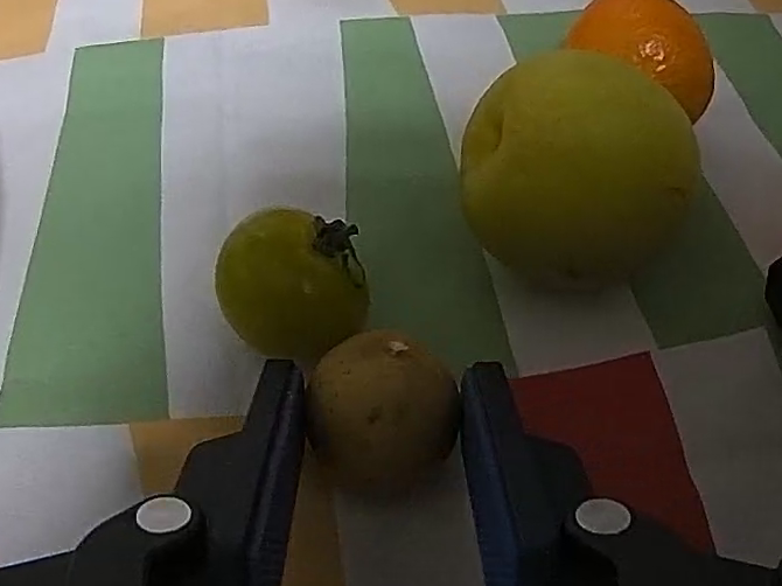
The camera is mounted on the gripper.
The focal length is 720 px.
If crop_x is updated from the small brown fruit at [383, 407]'s center x to the large yellow-green fruit at [579, 167]'s center x, does the crop move toward the left or right? Answer in JSON.
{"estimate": "right"}
Suppose a toss meant for the small brown fruit at [383, 407] hit the large yellow-green fruit at [579, 167] instead. Did it go wide to the right or left of the target, as seen by the camera? Answer in JSON.
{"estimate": "right"}
